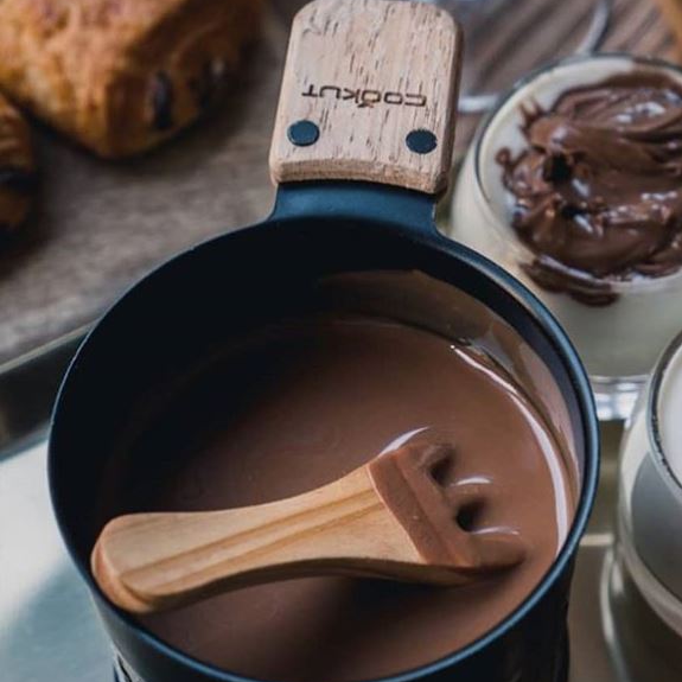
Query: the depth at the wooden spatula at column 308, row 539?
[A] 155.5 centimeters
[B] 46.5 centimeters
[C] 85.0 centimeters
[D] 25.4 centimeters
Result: B
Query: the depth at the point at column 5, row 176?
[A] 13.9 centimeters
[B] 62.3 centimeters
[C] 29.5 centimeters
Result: B
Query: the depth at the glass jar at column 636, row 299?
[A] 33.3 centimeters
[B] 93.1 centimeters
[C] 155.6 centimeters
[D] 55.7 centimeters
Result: D
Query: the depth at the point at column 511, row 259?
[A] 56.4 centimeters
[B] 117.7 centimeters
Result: A
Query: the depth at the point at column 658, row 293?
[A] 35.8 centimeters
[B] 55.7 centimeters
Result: B
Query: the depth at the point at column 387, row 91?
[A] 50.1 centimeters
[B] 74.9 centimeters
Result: A
